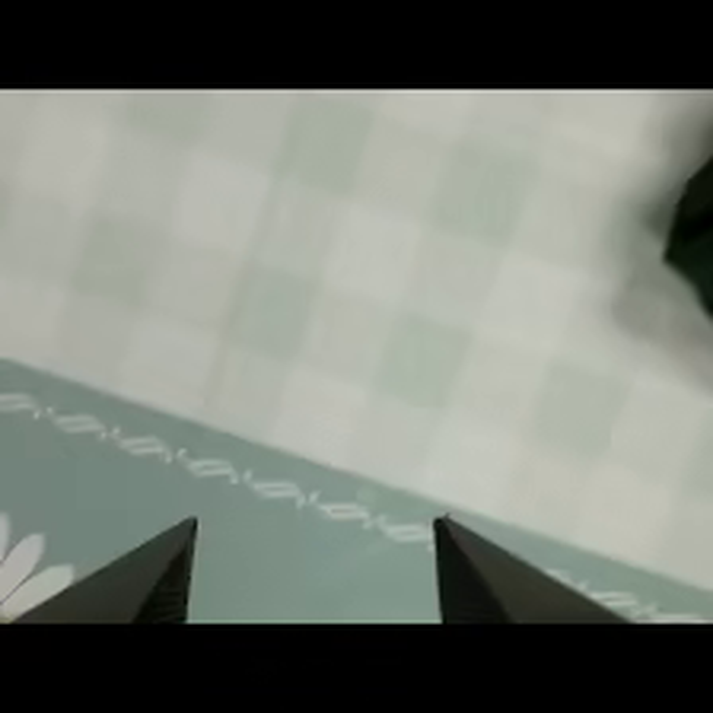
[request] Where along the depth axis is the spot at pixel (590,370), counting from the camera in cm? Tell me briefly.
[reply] Somewhere near 34.9 cm.
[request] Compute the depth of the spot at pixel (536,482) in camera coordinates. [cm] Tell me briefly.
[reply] Close to 35.6 cm.
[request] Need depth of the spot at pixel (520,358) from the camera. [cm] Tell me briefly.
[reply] About 35.0 cm.
